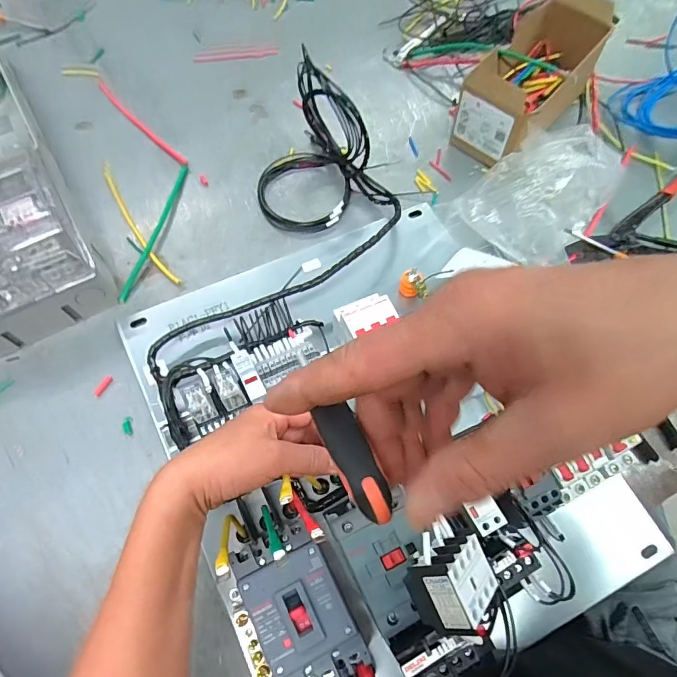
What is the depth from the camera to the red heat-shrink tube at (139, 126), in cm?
62.9
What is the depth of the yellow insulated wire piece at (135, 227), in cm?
57.4
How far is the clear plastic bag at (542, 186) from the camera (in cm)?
56.2
